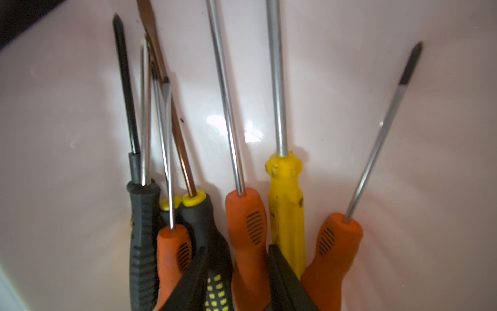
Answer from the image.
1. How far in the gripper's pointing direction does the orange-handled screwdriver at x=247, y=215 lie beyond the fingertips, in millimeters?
7 millimeters
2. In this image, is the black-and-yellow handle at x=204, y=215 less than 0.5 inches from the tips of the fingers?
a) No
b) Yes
a
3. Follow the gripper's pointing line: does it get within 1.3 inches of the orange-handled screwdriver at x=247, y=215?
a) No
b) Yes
b
